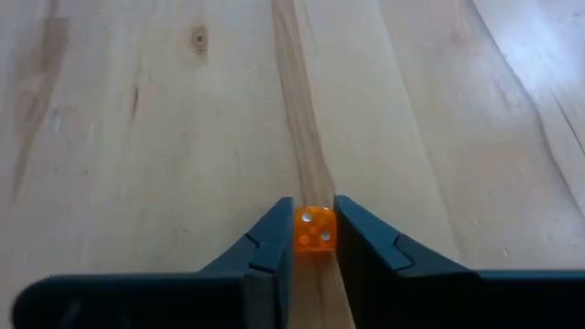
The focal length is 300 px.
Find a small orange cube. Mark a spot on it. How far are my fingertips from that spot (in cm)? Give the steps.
Where the fingertips would meet: at (320, 214), depth ≈ 10.9 cm
Small orange cube: at (315, 220), depth ≈ 9.9 cm
Forward = object depth − fingertip depth = 9.9 − 10.9 = -1.0 cm
Right of the fingertips ≈ -0.2 cm
Down from the fingertips ≈ 0.1 cm
Distance = √(forward² + right² + down²) = √((-1.0)² + (-0.2)² + 0.1²) = 1.0 cm
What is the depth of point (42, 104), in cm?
12.5
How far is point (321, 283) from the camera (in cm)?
10.2
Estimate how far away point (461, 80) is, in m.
0.139
